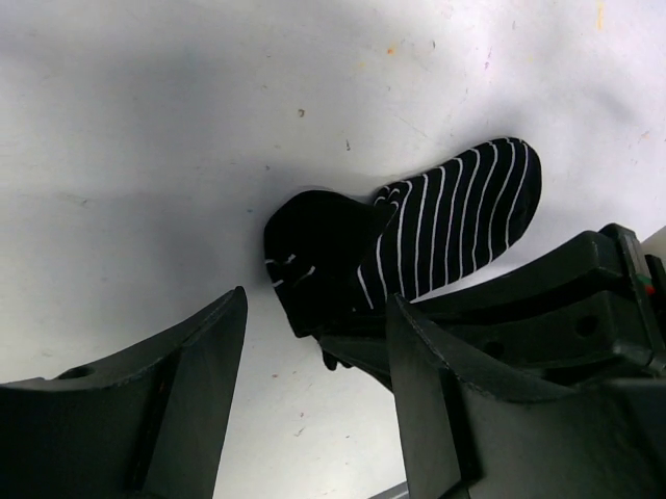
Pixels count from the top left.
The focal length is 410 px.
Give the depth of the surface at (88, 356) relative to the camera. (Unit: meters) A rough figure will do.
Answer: 0.14 m
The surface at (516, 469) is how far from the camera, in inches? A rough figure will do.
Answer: 2 in
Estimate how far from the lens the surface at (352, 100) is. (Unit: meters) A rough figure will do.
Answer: 0.15 m
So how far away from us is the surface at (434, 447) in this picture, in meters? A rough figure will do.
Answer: 0.08 m
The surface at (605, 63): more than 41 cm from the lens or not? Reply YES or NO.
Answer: NO
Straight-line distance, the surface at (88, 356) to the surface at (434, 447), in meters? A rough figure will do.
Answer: 0.12 m
